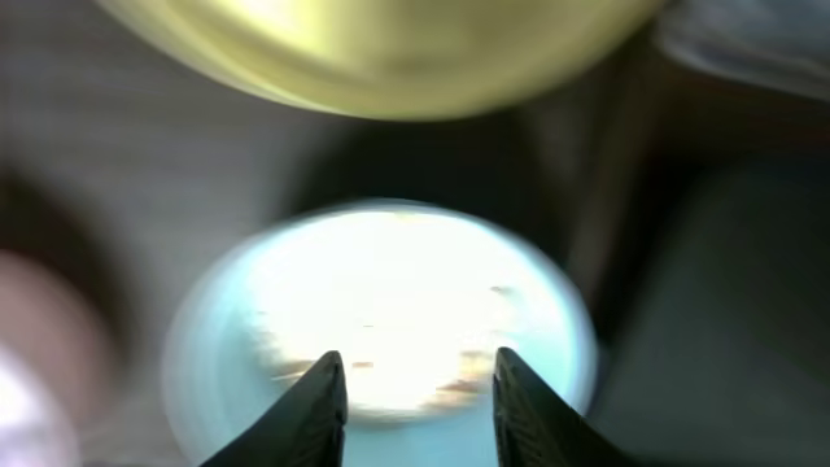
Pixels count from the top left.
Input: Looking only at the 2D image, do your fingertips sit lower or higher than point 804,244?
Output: lower
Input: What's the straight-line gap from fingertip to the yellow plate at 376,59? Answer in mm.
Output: 100 millimetres
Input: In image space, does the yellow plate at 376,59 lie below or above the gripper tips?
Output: above
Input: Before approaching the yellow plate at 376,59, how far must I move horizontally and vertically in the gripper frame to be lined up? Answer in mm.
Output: left by 11 millimetres, up by 66 millimetres
